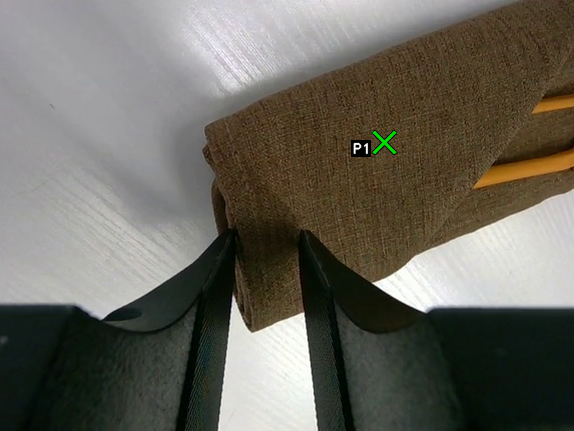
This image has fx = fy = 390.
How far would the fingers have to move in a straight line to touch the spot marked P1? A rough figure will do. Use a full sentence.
The gap between the jaw tips and the spot marked P1 is about 57 mm.
